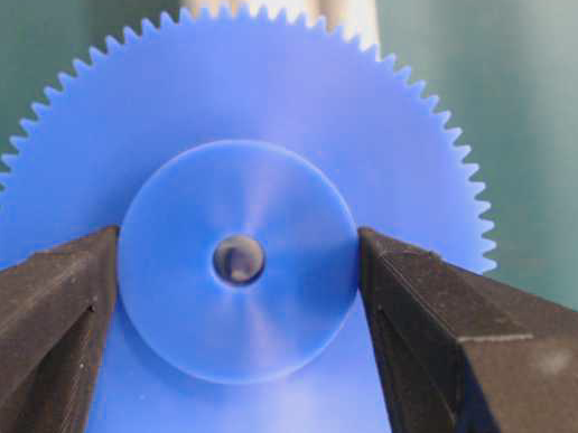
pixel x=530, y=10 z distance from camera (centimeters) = 24.8
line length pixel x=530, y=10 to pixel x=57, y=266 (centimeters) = 19.0
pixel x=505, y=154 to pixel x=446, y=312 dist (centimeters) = 14.4
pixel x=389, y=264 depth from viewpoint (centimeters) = 13.6
